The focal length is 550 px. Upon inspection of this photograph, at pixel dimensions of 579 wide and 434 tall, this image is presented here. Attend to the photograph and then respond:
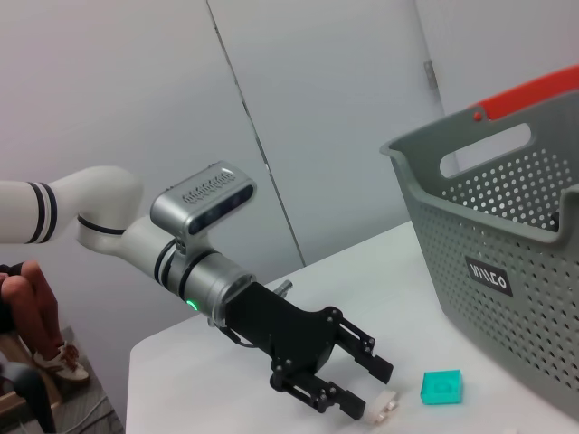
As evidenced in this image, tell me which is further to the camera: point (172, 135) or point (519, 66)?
point (172, 135)

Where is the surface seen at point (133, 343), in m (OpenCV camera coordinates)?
(-0.280, 0.215, 0.955)

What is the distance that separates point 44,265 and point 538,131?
755 millimetres

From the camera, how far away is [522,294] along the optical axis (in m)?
0.39

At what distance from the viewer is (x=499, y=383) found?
0.47 meters

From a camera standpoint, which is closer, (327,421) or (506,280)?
(506,280)

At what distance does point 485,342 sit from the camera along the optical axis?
497 millimetres

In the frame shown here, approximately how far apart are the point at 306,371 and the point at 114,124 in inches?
21.62

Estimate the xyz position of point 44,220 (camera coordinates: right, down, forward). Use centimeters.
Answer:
(-23.1, 0.1, 51.1)

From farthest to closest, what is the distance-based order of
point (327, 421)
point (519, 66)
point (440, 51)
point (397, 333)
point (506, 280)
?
point (440, 51), point (519, 66), point (397, 333), point (327, 421), point (506, 280)

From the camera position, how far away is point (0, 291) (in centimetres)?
203.7

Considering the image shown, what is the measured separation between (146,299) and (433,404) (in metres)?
0.59

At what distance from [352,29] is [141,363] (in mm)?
592

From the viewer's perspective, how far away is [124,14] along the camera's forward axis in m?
0.81

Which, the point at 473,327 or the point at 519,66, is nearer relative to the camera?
the point at 473,327

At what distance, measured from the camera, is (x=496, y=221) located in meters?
0.38

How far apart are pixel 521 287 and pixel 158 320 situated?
2.288ft

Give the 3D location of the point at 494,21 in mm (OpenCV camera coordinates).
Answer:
(258, -257, 717)

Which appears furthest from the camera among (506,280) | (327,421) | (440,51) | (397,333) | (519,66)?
(440,51)

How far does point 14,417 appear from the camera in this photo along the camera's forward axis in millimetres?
2250

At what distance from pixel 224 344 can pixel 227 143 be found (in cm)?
32.9

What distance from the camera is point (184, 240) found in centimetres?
48.4

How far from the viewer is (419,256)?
30.34 inches
